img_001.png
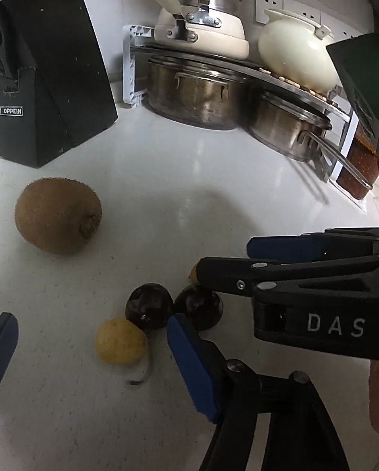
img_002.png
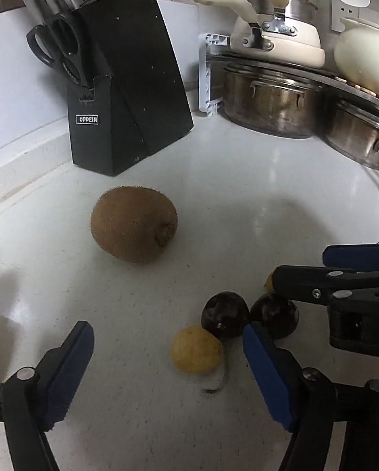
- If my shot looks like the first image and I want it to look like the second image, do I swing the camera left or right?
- left
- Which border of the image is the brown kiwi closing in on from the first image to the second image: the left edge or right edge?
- right edge
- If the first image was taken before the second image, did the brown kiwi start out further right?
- no
